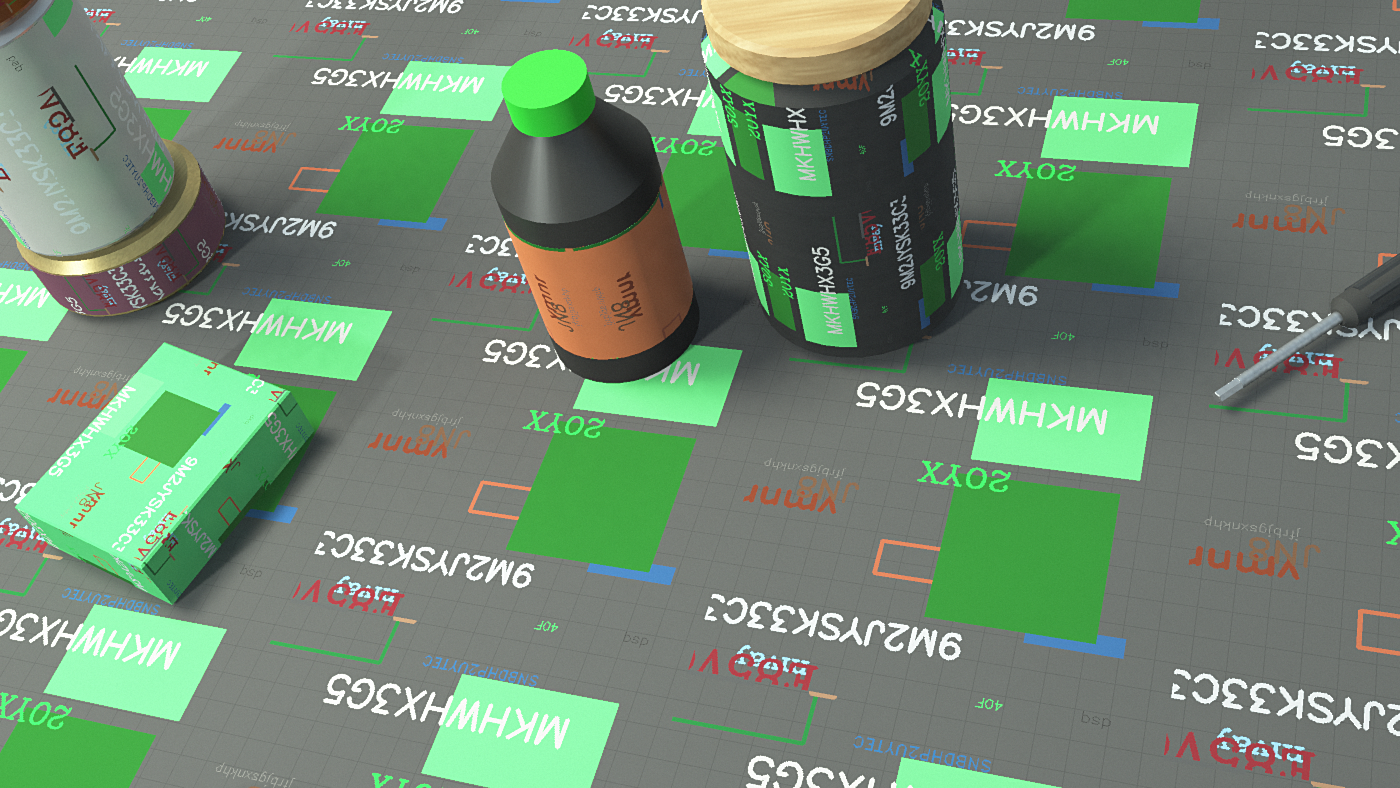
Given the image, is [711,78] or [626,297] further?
[626,297]

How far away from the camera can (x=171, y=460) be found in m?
0.601

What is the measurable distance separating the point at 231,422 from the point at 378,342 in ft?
0.248

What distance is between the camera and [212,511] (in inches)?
23.44

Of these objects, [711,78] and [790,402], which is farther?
[790,402]

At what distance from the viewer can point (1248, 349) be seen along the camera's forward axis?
1.887 ft

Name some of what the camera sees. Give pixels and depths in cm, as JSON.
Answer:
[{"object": "box", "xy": [167, 471], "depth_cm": 59.8}]

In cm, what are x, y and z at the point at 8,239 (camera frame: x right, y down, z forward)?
(-32.5, -7.3, 74.5)

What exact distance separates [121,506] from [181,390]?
55mm

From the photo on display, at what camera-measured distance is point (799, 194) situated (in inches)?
21.08

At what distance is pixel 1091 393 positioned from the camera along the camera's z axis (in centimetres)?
57.6

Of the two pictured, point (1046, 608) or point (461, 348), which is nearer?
point (1046, 608)

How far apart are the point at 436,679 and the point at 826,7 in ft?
0.862

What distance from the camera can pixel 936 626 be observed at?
0.528m

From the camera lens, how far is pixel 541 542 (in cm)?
57.9

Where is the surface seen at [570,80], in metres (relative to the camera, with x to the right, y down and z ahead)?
(-0.044, -0.106, 0.537)

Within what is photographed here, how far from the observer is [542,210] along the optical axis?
1.810 ft
